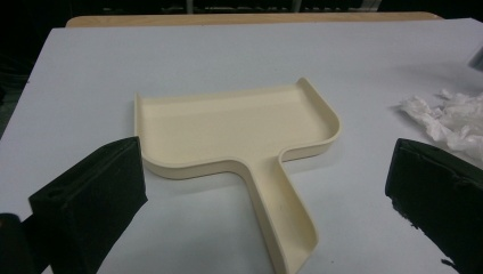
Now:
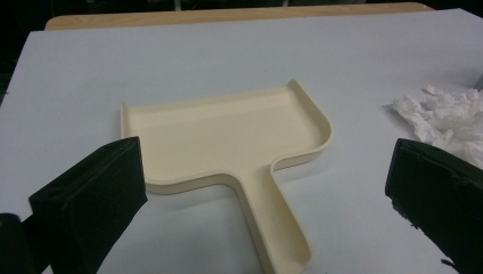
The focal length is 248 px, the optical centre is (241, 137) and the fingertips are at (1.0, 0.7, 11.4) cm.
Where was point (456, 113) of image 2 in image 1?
[468, 111]
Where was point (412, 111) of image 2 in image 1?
[422, 111]
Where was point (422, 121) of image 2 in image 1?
[432, 121]
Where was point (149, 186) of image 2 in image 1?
[160, 170]
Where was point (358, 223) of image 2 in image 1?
[365, 215]
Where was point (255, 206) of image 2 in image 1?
[263, 193]
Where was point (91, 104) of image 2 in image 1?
[107, 95]
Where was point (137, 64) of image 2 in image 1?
[151, 60]
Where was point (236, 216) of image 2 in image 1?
[244, 203]
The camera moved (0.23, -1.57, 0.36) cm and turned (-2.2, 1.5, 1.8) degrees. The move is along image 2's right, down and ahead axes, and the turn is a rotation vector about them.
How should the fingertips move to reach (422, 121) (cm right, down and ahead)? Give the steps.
Same point in image 1: (432, 121)
Lens distortion: small
Corrected for the turn = (432, 121) rotated by (2.2, -1.5, -1.8) degrees = (422, 106)
Parallax in y = 106 - 121 = -15 px
Pixels from centre = 106 - 137 = -31 px
Depth = (focal length · move down - pixels from centre · move ahead) / parallax = (248 · (-1.57) - (-31) · 0.36) / (-15) = (-389.36 - (-11.16)) / (-15) = -378.2 / (-15) = 25.2 cm
Right of the camera = (x - centre x) · depth / focal length = (422 - 241) · 25.2 / 248 = 18.4 cm
Down from the camera = (y - centre y) · depth / focal length = (121 - 137) · 25.2 / 248 = -1.6 cm
From the fingertips = (right, down, depth) - fingertips = (18.4, -1.6, 25.2) - (1.0, 0.7, 11.4) = (17.4, -2.3, 13.8) cm
Would the fingertips close on that exact spot? no
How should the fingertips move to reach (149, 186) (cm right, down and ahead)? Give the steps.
Same point in image 1: (160, 170)
Lens distortion: small
Corrected for the turn = (160, 170) rotated by (2.2, -1.5, -1.8) degrees = (154, 163)
Parallax in y = 163 - 186 = -23 px
Pixels from centre = 163 - 137 = 26 px
Depth = (focal length · move down - pixels from centre · move ahead) / parallax = (248 · (-1.57) - 26 · 0.36) / (-23) = (-389.36 - 9.36) / (-23) = -398.72 / (-23) = 17.3 cm
Right of the camera = (x - centre x) · depth / focal length = (149 - 241) · 17.3 / 248 = -6.4 cm
Down from the camera = (y - centre y) · depth / focal length = (186 - 137) · 17.3 / 248 = 3.4 cm
From the fingertips = (right, down, depth) - fingertips = (-6.4, 3.4, 17.3) - (1.0, 0.7, 11.4) = (-7.4, 2.7, 5.9) cm
Would the fingertips close on that exact spot? no
